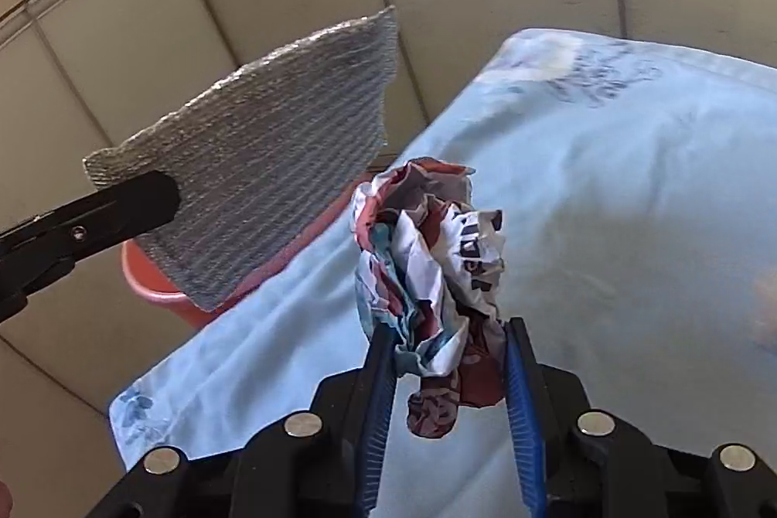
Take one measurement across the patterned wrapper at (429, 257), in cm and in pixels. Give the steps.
Physical size ≈ 7.6 cm
Opposite edges: (422, 158), (443, 435)
Apparent size = sqrt((443 - 422)^2 + (435 - 158)^2) = 278 px
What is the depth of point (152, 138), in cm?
13.9
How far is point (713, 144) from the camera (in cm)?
26.0
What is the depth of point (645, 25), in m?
0.705
